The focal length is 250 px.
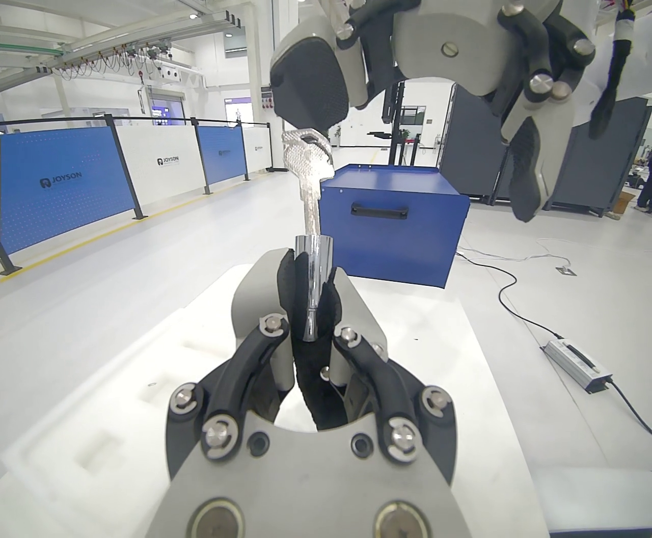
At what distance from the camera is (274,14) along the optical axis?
4.398m

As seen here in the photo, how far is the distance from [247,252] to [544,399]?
212.4 cm

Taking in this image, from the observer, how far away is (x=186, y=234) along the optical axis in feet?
8.602

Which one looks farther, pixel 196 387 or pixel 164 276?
pixel 164 276

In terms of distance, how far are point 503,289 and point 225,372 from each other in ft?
7.049

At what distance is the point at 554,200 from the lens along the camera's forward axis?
134.38 inches

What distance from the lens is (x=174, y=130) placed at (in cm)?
342.9

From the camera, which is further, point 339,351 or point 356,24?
point 356,24

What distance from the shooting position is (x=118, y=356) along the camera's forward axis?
37.3 cm

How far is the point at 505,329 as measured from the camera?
1349mm

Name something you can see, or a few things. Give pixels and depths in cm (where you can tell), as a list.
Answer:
- power adapter (577, 364)
- silver key (306, 168): 12.6 cm
- chrome lock cylinder (315, 276): 11.4 cm
- blue box (403, 224): 61.3 cm

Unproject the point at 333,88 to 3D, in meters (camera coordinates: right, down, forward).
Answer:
(0.013, -0.108, 0.138)

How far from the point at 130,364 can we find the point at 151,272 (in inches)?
72.81

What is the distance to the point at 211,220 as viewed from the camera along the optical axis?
9.876 ft

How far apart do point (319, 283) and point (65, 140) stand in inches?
136.17

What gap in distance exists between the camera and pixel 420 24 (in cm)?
10.8

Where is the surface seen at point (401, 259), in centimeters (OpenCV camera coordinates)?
(24.0, -3.9, 65.4)

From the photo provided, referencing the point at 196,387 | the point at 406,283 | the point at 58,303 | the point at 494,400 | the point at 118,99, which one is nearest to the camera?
the point at 196,387
